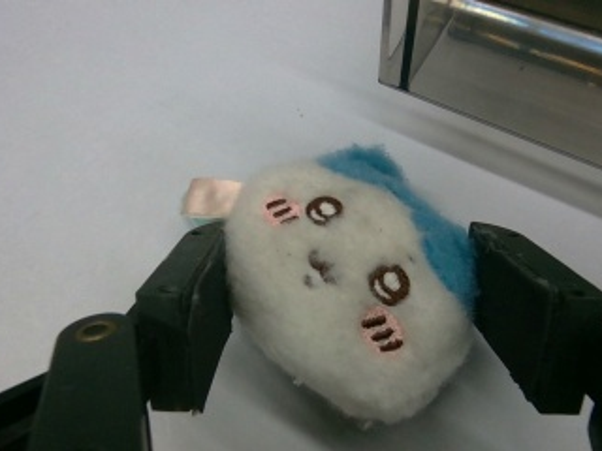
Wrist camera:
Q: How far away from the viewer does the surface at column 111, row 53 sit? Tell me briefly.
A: Somewhere near 6.5 inches.
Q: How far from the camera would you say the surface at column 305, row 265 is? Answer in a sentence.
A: That's 2.8 inches.
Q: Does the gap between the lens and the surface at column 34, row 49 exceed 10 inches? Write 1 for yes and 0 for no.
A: 0
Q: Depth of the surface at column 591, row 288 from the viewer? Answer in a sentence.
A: Its depth is about 2.5 inches.
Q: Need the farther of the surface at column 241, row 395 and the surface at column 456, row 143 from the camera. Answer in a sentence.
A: The more distant is the surface at column 456, row 143.
